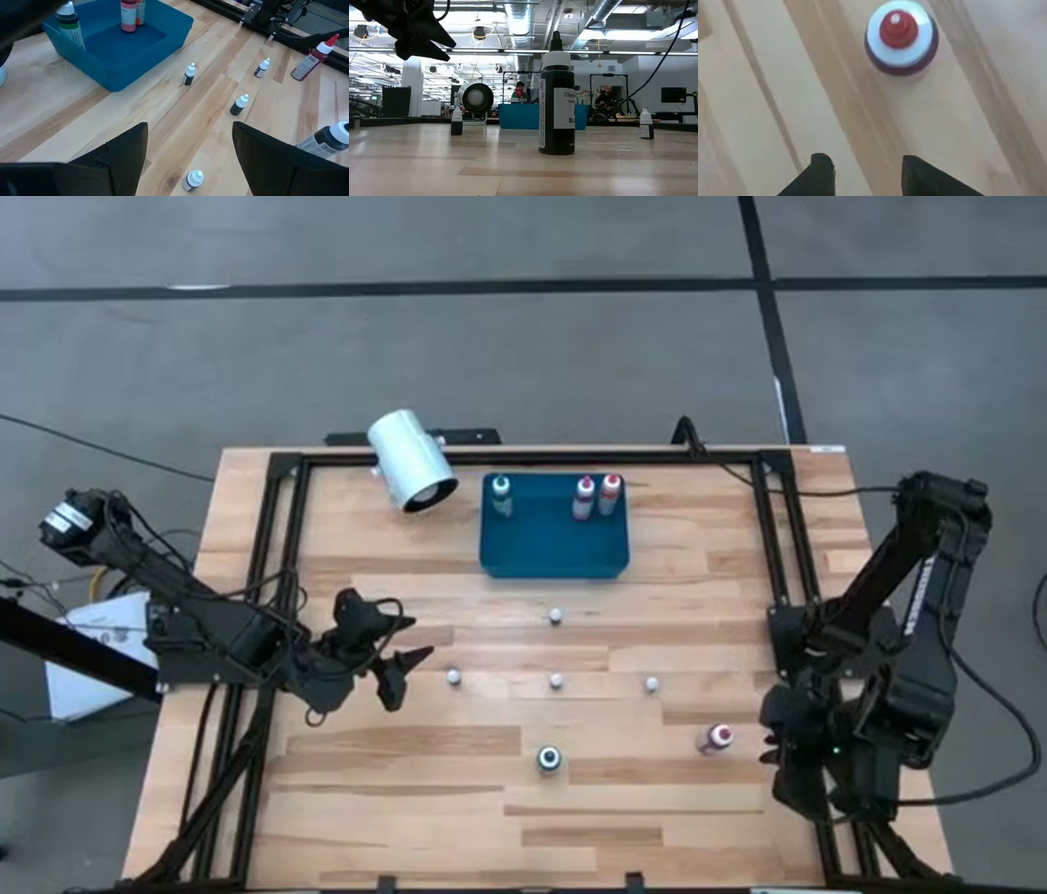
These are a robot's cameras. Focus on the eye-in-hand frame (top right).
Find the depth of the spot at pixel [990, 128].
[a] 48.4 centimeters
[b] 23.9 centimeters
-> b
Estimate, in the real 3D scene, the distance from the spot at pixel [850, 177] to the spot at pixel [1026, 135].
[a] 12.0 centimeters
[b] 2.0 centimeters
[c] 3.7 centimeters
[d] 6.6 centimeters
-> a
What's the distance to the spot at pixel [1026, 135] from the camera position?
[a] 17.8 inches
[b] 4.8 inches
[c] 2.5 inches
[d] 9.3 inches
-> d
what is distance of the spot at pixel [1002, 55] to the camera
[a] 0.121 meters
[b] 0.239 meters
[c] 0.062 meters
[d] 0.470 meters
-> b
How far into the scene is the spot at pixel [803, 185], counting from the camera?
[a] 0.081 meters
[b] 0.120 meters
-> a
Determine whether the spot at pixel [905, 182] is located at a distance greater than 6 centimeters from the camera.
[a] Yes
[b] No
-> a
